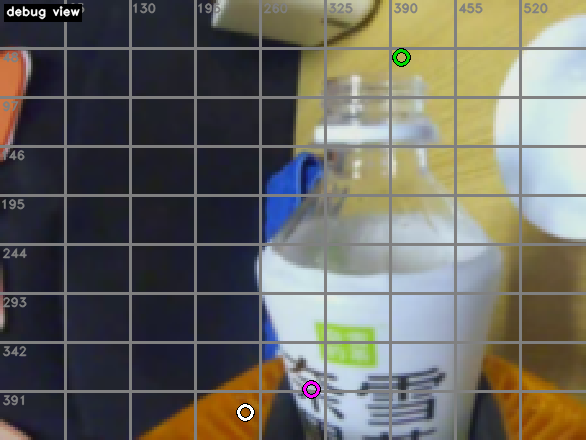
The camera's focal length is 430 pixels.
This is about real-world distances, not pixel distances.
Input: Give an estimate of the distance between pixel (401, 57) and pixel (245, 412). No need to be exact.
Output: 0.34 m
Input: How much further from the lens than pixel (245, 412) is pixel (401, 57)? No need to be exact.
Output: 0.23 m
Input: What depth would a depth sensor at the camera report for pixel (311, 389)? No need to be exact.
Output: 0.10 m
